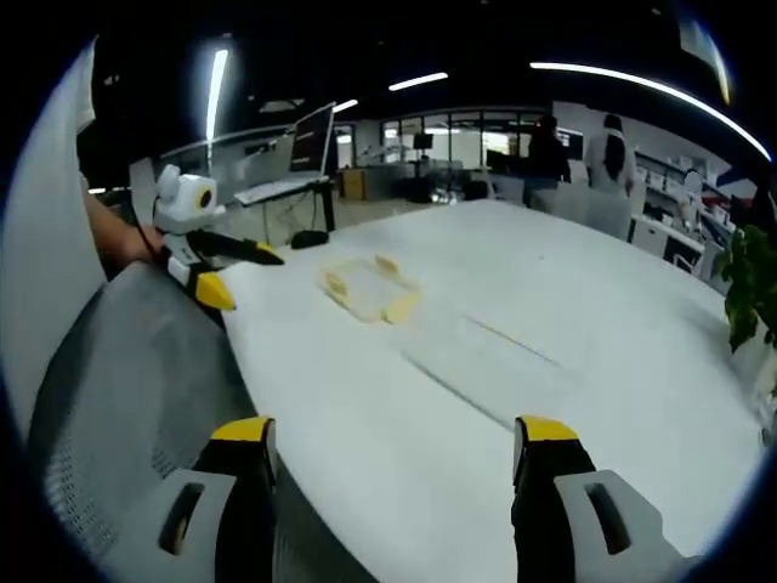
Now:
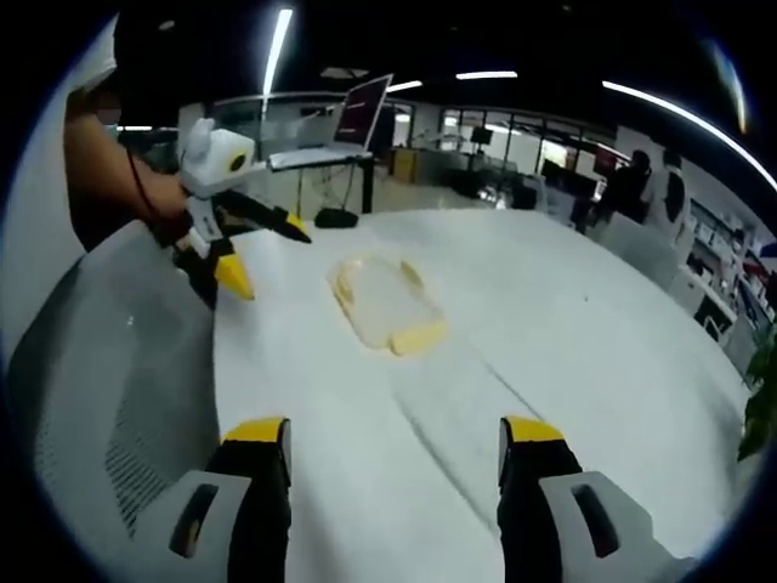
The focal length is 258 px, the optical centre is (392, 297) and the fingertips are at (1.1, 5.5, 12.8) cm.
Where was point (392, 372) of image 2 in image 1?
[389, 335]
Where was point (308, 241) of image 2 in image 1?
[282, 263]
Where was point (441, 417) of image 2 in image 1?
[440, 358]
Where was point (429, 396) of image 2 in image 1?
[425, 345]
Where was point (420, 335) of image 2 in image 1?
[403, 305]
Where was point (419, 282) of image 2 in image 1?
[394, 269]
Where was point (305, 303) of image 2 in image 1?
[303, 303]
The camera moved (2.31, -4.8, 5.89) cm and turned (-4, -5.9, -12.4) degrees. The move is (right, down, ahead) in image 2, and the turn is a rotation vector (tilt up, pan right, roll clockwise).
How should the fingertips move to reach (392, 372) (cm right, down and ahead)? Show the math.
In image 1: (389, 335)
Lens distortion: small
Corrected for the turn = (389, 335) rotated by (4, 5.9, 12.4) degrees = (409, 318)
Shift in y = 318 − 372 = -54 px
Pixels from centre = 318 − 297 = 21 px
Depth = (focal length × move down − pixels from centre × move ahead) / shift = (258 × (-4.8) − 21 × 5.89) / (-54) = (-1238.4 − 123.69) / (-54) = -1362.09 / (-54) = 25.2 cm
Right of the camera ≈ 0.1 cm
Down from the camera ≈ 7.5 cm
From the fingertips = (right, down, depth) − fingertips = (0.1, 7.5, 25.2) − (1.1, 5.5, 12.8) = (-1.0, 2.0, 12.4) cm
If I closed now, would that point be between the fingertips? no
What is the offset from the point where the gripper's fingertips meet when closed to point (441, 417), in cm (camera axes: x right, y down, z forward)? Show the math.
In image 1: (440, 358)
Lens distortion: too large to triangulate
Estimated depth ≈ 20.9 cm
Right of the camera ≈ 4.4 cm
Down from the camera ≈ 10.6 cm
From the fingertips = (right, down, depth) − fingertips = (4.4, 10.6, 20.9) − (1.1, 5.5, 12.8) = (3.3, 5.1, 8.1) cm
If I closed now, would that point be between the fingertips? no
